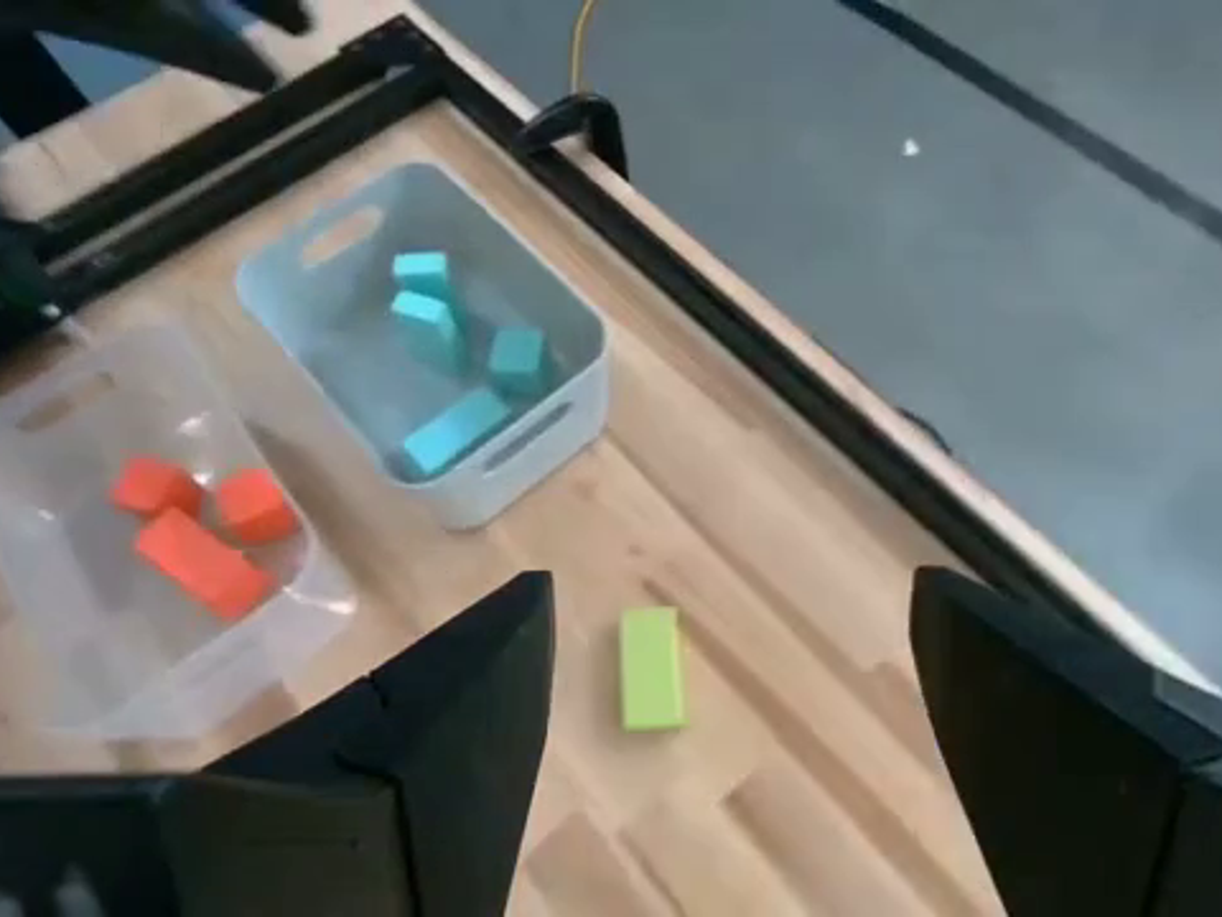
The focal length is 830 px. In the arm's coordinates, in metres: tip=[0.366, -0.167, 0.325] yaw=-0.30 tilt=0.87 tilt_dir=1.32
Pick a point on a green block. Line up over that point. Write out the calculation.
Green block: pixel (650, 668)
Going straight down, the gripper lands at: (731, 835)
Gap right in the image ~ -0.038 m
Gap up in the image ~ 0.077 m
Image right, in the arm's axes = (cos(yaw), sin(yaw)) = (cos(-0.30), sin(-0.30)) = (0.955, -0.296)
Image up, in the arm's axes = (-sin(yaw), cos(yaw)) = (0.296, 0.955)
Move = gap right * image right + gap up * image up = -0.038 * (0.955, -0.296) + 0.077 * (0.296, 0.955) = (-0.013, 0.085) m
Target = tip + move = (0.366, -0.167) + (-0.013, 0.085) = (0.353, -0.082) m
Length of the move = sqrt((-0.013)**2 + 0.085**2) = 0.086 m
Already lined up (within 0.02 m)? 0.086 >= 0.02, so no
